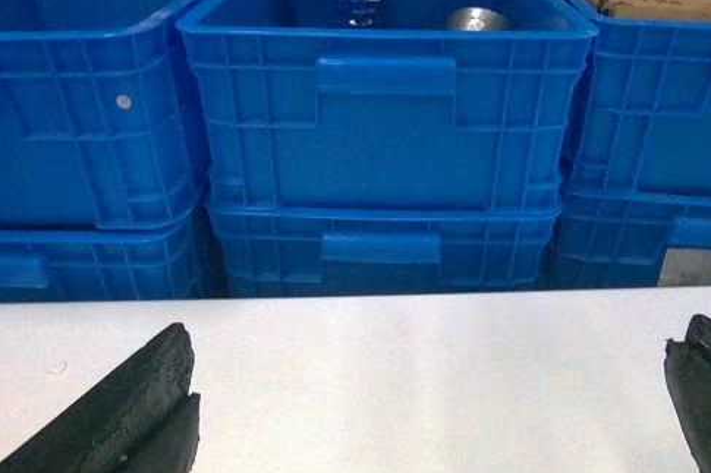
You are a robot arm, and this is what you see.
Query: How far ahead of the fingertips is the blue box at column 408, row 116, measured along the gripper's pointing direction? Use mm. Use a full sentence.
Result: In the pointing direction, the distance still to close between the jaws and the blue box at column 408, row 116 is 361 mm.
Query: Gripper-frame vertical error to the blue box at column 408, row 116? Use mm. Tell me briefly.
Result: Move the gripper 109 mm down.
